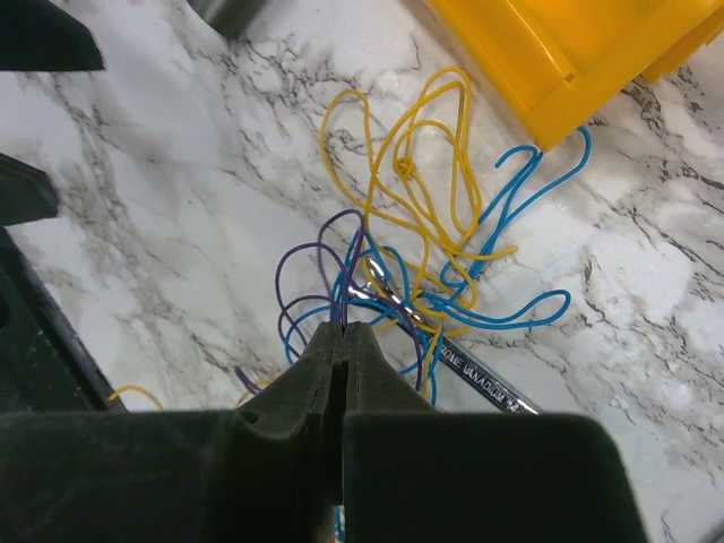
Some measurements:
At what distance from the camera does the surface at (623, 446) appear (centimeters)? Looks like 18.9 cm.
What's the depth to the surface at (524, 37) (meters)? Roughly 0.156 m.
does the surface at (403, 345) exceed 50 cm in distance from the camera nope
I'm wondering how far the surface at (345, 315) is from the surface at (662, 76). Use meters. It's about 0.170 m.
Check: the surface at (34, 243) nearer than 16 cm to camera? nope
